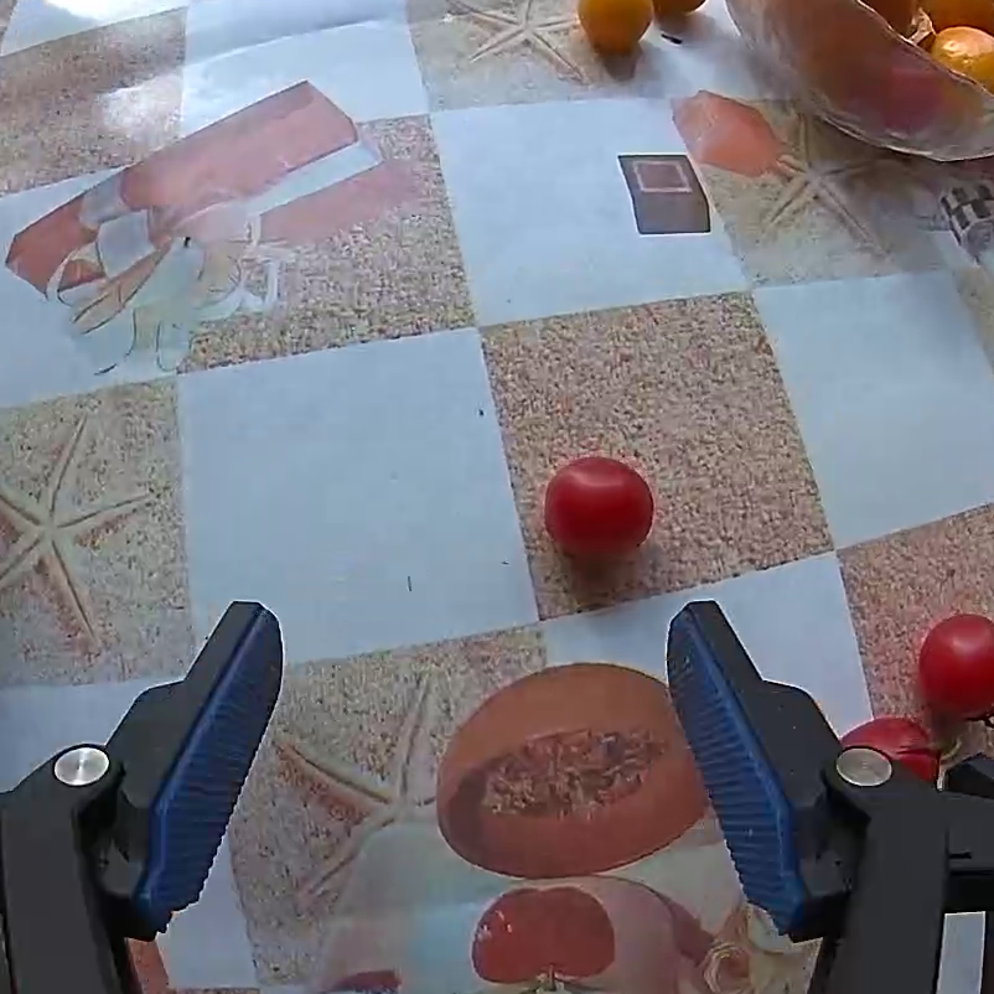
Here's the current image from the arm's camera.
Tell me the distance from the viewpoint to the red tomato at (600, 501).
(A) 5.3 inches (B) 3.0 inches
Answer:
A
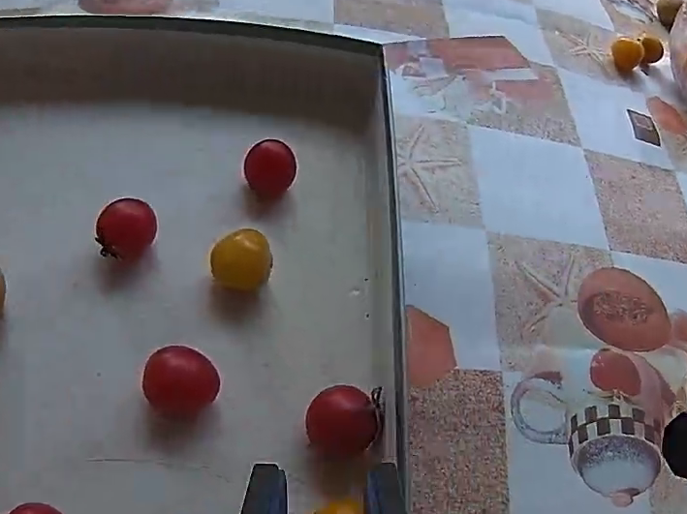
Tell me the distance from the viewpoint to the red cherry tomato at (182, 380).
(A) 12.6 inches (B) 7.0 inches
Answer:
B
